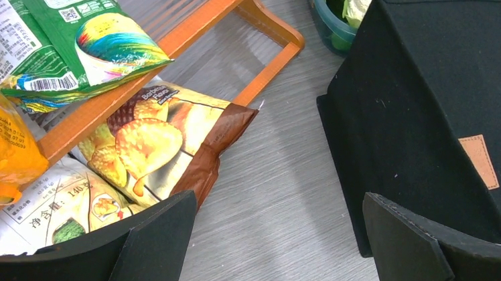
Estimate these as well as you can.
[INFO] the tan label left or right of hand: Right.
[INFO] fingertips to the brown crisp pack: 217 millimetres.
[INFO] the green packet sideways distance from gripper: Left by 166 millimetres.
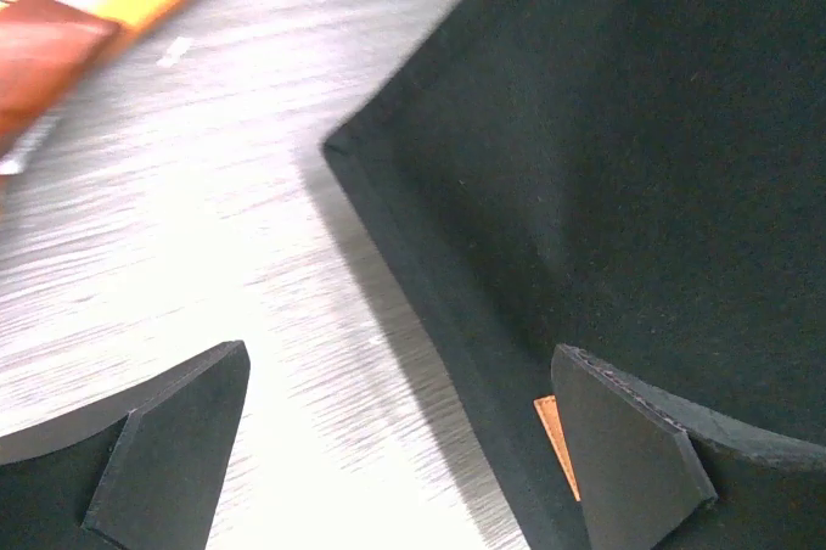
[INFO] the brown crisp pack at column 38, row 45 left or right of hand: Left.
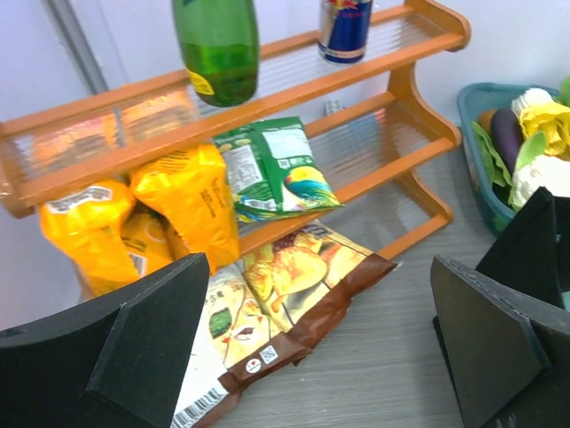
[INFO] the green packet left or right of hand: Left.
